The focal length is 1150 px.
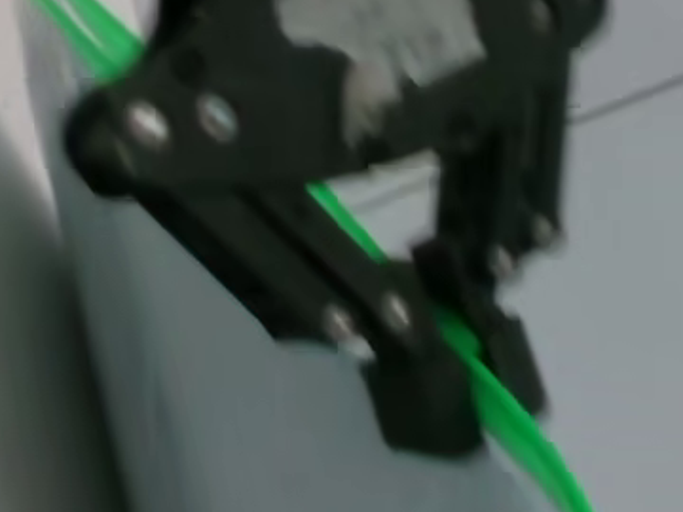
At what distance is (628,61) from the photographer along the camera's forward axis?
579 millimetres

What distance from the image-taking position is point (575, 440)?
19.97 inches

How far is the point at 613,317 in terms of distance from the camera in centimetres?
52.8

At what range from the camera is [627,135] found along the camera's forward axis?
22.15 inches

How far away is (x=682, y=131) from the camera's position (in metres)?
0.558
